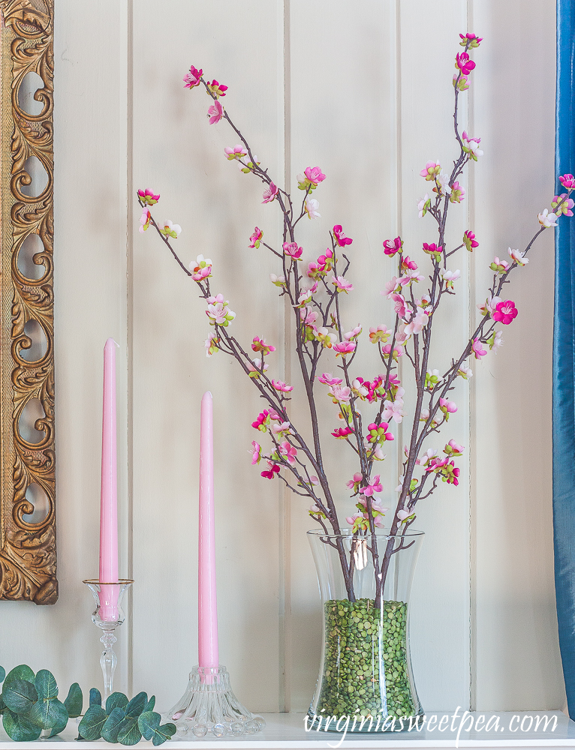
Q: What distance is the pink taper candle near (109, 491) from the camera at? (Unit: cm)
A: About 106.8 cm from the camera.
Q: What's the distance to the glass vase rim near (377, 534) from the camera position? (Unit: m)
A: Depth: 1.122 m.
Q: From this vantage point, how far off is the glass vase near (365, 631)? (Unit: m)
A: Close to 1.030 m.
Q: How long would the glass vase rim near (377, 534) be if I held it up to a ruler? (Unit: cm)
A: Somewhere around 12.7 cm.
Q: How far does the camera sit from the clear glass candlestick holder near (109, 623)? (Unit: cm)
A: I'd say 105.0 cm.
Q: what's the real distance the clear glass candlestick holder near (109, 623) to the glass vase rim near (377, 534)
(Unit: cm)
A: Estimated: 30.5 cm.
